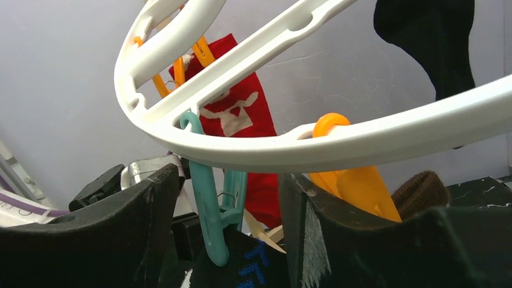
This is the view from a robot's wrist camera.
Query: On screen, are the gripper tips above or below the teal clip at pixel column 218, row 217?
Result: Above.
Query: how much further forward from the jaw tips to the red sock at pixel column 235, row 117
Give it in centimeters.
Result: 12.6 centimetres.
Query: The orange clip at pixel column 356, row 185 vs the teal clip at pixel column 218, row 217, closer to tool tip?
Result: The teal clip.
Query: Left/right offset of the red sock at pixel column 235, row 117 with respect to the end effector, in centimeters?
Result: Right 0.4 centimetres.
